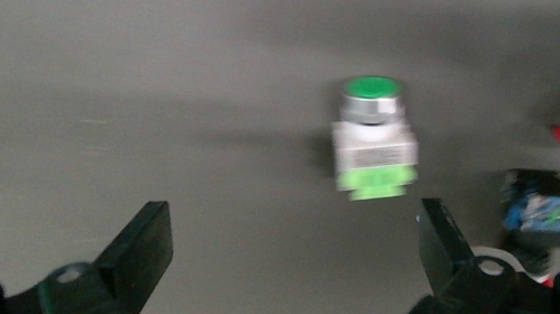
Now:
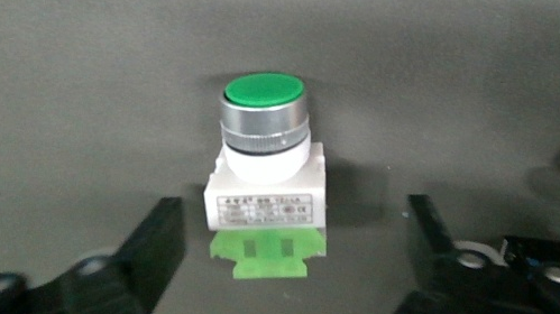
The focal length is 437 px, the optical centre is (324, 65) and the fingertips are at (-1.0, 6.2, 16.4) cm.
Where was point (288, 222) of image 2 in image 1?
[390, 163]
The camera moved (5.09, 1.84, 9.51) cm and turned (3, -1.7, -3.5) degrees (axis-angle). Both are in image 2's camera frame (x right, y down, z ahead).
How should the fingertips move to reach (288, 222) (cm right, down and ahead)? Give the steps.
In image 1: (390, 163)
Lens distortion: small
With the camera's turn undone = (390, 163) rotated by (-3, 1.7, 3.5) degrees = (397, 192)
Parallax in x = 397 − 288 = 109 px
Pixels from centre = 397 − 324 = 73 px
Depth = (focal length × move right − pixels from centre × move ahead) / parallax = (437 × 5.09 − 73 × 9.51) / 109 = (2224.33 − 694.23) / 109 = 1530.1 / 109 = 14.0 cm
Right of the camera = (x − centre x) × depth / focal length = (288 − 324) × 14.0 / 437 = -1.2 cm
Down from the camera = (y − centre y) × depth / focal length = (222 − 65) × 14.0 / 437 = 5.0 cm
From the fingertips = (right, down, depth) − fingertips = (-1.2, 5.0, 14.0) − (-1.0, 6.2, 16.4) = (-0.2, -1.2, -2.4) cm
Between the fingers? maybe
